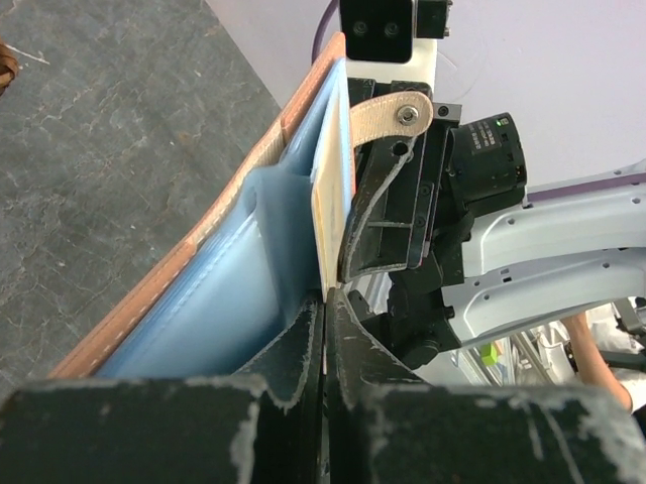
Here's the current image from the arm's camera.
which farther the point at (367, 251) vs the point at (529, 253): The point at (529, 253).
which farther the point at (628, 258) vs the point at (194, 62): The point at (194, 62).
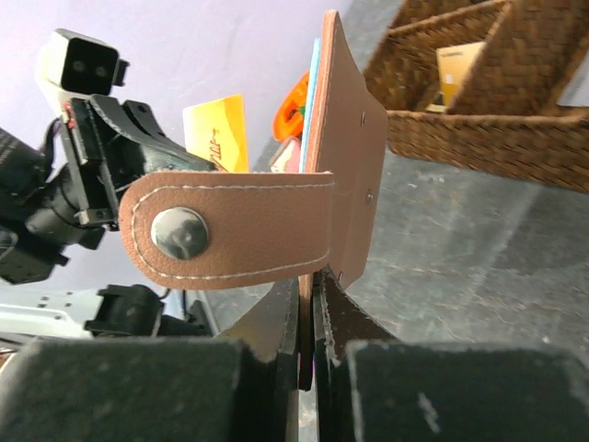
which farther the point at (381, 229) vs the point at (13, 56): The point at (13, 56).
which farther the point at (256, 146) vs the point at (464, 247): The point at (256, 146).
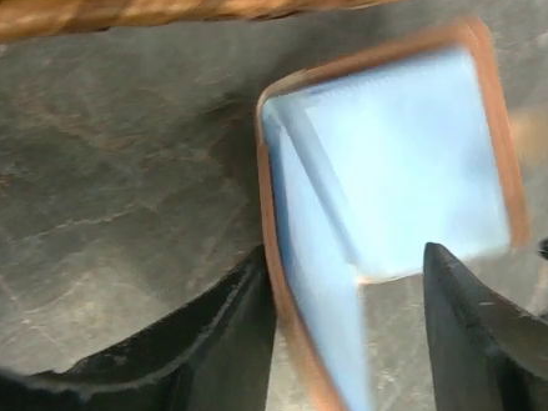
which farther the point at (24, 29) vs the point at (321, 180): The point at (321, 180).
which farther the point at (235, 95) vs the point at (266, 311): The point at (235, 95).
